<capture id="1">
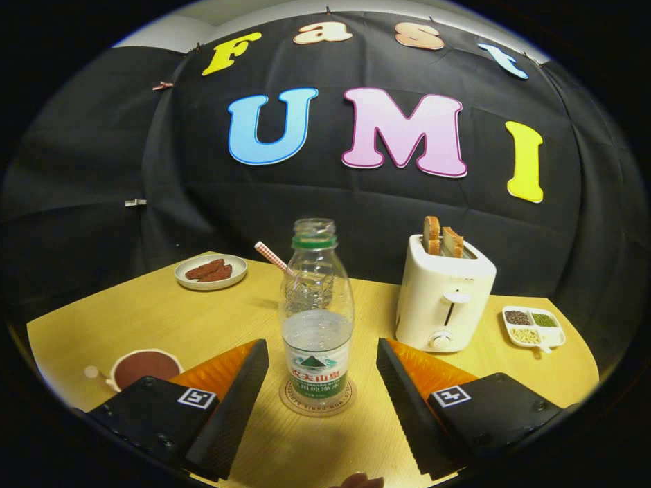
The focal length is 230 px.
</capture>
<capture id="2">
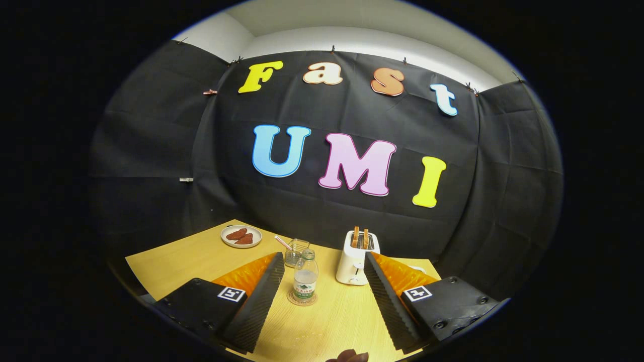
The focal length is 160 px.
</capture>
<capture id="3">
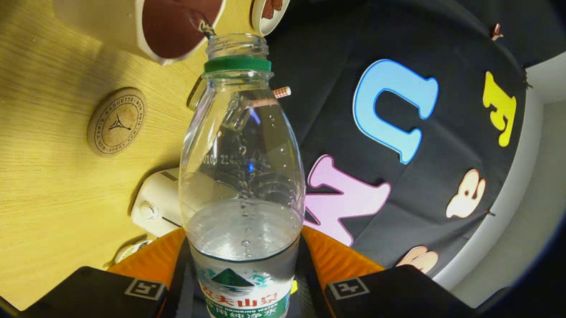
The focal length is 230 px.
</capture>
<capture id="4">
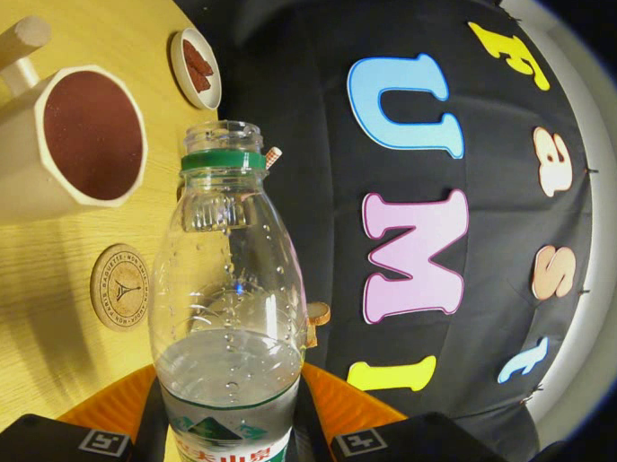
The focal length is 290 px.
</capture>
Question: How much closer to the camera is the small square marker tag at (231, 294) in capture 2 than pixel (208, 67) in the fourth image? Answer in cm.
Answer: 46.6

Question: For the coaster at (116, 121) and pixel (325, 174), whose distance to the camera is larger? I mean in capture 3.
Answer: pixel (325, 174)

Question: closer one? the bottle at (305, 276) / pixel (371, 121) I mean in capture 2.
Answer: bottle at (305, 276)

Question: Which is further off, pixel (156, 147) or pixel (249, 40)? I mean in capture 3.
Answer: pixel (156, 147)

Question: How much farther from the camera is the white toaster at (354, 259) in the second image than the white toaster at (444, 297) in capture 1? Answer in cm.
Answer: 20.7

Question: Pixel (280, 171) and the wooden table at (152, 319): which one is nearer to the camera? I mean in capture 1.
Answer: wooden table at (152, 319)

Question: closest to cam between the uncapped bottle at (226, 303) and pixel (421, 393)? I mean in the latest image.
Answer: uncapped bottle at (226, 303)

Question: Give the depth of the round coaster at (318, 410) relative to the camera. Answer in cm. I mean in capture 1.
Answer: 17.2

